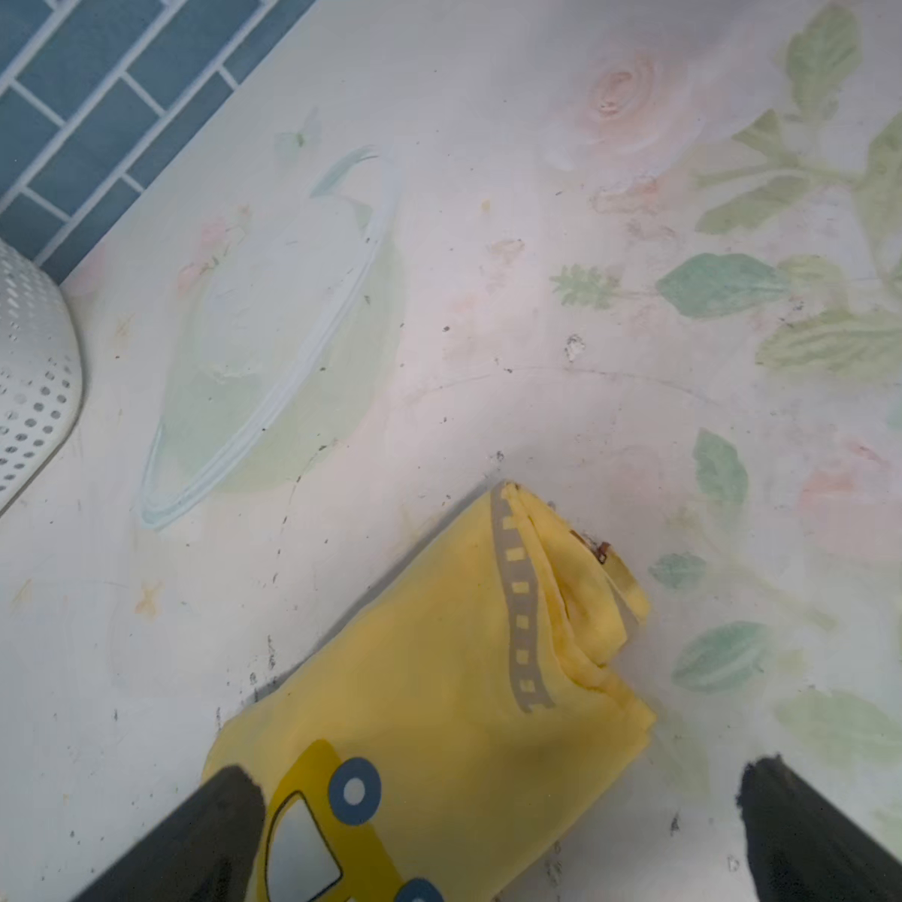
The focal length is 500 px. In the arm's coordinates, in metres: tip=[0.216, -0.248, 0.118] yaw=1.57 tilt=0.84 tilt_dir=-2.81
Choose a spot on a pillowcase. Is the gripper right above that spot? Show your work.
Pillowcase: at (449, 663)
Spot straight below the gripper: (584, 715)
Error right in the image: about -0.047 m
Error up in the image: about 0.015 m
Image right, in the arm's axes = (cos(yaw), sin(yaw)) = (cos(1.57), sin(1.57)) = (0.001, 1.000)
Image up, in the arm's axes = (-sin(yaw), cos(yaw)) = (-1.000, 0.001)
Move = error right * image right + error up * image up = -0.047 * (0.001, 1.000) + 0.015 * (-1.000, 0.001) = (-0.015, -0.047) m
New position = tip + move = (0.216, -0.248) + (-0.015, -0.047) = (0.201, -0.295) m
Distance to move = sqrt((-0.015)^2 + (-0.047)^2) = 0.049 m
Lined up (within 0.02 m)? 0.049 >= 0.02, so no
